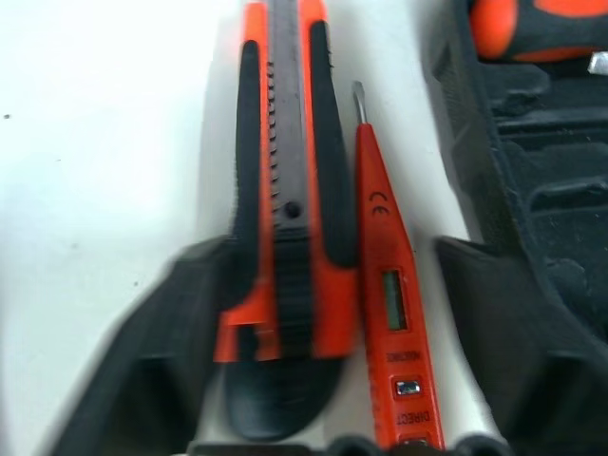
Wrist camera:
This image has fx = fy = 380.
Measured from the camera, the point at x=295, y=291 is 0.10 m away.
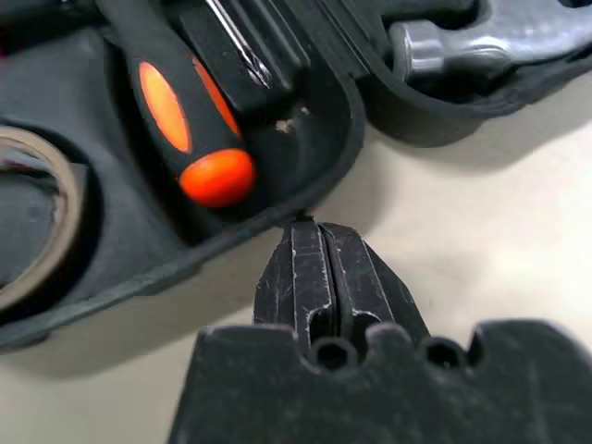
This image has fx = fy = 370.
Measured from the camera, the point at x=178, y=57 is 0.12 m away.
